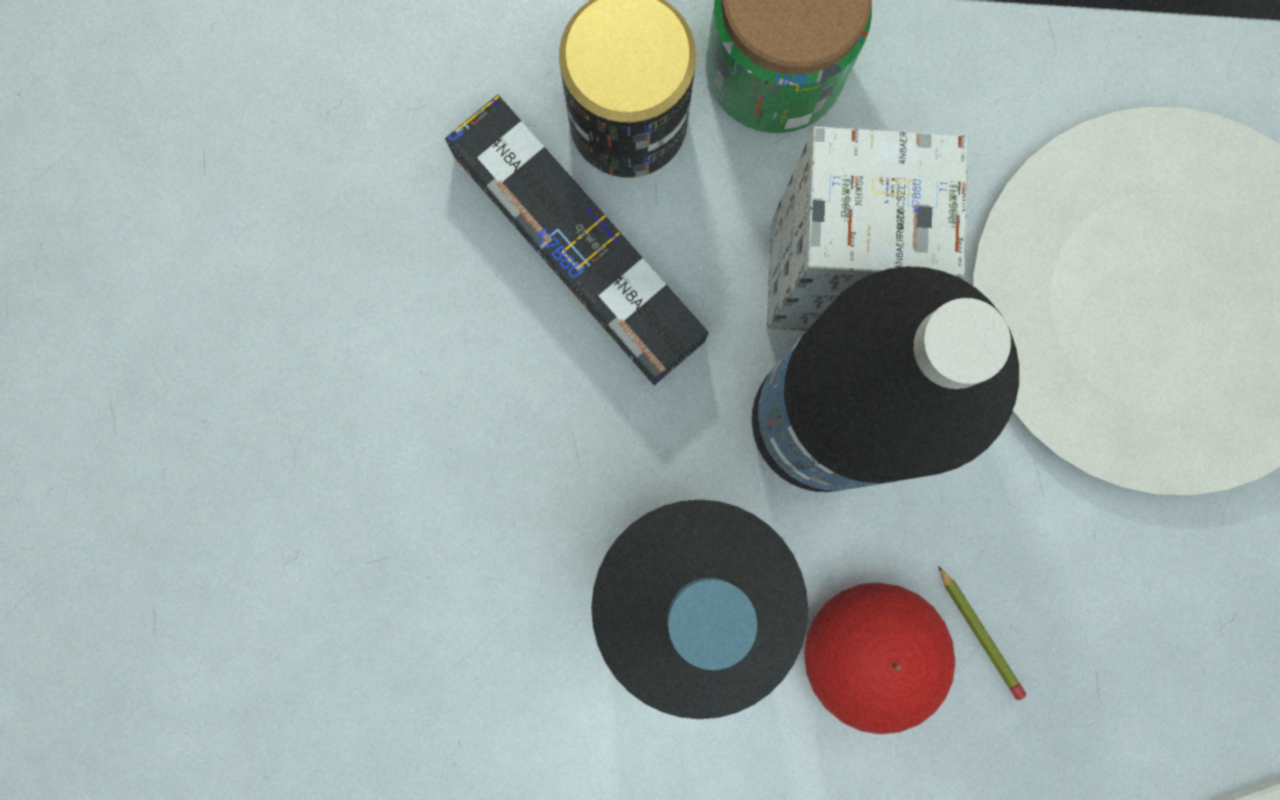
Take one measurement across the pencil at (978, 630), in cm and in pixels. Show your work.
True size ≈ 9.1 cm
Opposite edges: (938, 566), (1022, 698)
Apparent size = √((1022 - 938)² + (698 - 566)²) = 156 px
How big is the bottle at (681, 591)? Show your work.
True size ≈ 8.6 cm
Opposite edges: (622, 532), (776, 686)
Apparent size = √((776 - 622)² + (686 - 532)²) = 218 px
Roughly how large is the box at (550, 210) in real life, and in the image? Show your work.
True size ≈ 19.2 cm
Opposite edges: (469, 118), (682, 360)
Apparent size = √((682 - 469)² + (360 - 118)²) = 322 px
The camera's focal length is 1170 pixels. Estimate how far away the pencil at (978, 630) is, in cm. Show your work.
Depth = focal length · true size / apparent size = 1170 · 9.1 / 156 = 68.2 cm
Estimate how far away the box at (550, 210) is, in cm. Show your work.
Depth = focal length · true size / apparent size = 1170 · 19.2 / 322 = 69.8 cm
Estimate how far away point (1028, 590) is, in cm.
70.5
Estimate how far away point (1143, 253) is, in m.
0.723
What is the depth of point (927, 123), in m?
0.736
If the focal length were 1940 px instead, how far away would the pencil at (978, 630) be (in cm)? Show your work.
Depth = focal length · true size / apparent size = 1940 · 9.1 / 156 = 113.2 cm
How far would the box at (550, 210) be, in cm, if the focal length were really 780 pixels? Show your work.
Depth = focal length · true size / apparent size = 780 · 19.2 / 322 = 46.5 cm
